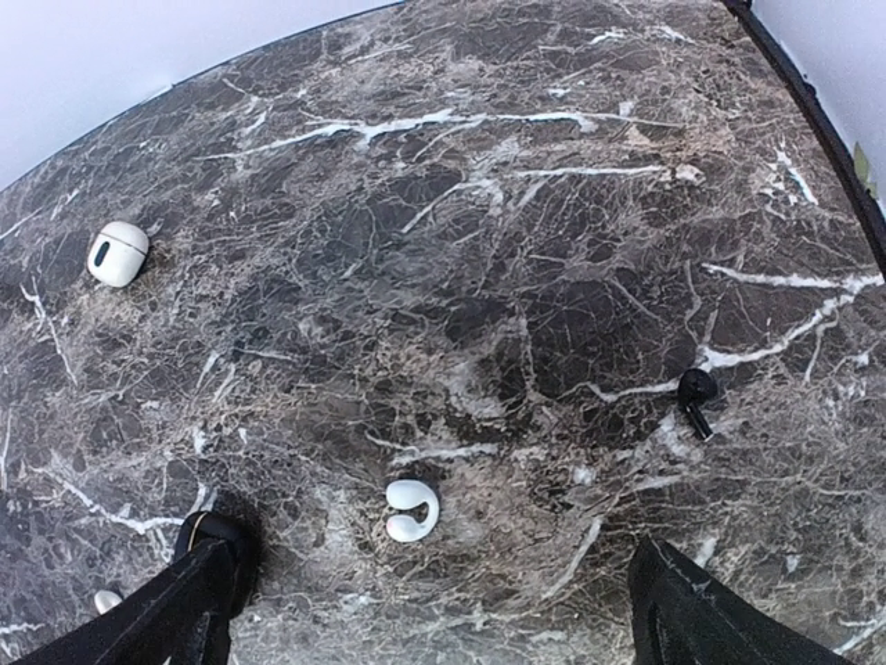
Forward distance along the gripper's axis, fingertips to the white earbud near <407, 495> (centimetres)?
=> 8.4 cm more.
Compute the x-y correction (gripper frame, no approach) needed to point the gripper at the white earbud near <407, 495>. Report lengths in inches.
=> The sideways and vertical offset from the gripper's axis to the white earbud near <407, 495> is 0.4 in to the left and 2.3 in down.
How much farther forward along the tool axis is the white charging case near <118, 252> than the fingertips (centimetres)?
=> Estimated 20.4 cm.
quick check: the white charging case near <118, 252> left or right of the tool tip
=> Left, that's it.
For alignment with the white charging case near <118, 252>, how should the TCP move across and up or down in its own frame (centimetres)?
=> The gripper should go 21.1 cm to the left and 2.0 cm up.
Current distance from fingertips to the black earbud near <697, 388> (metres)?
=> approx 0.144 m
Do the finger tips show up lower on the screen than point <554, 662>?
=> No.
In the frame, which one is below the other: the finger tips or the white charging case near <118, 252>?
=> In the frame, the finger tips are below the white charging case near <118, 252>.
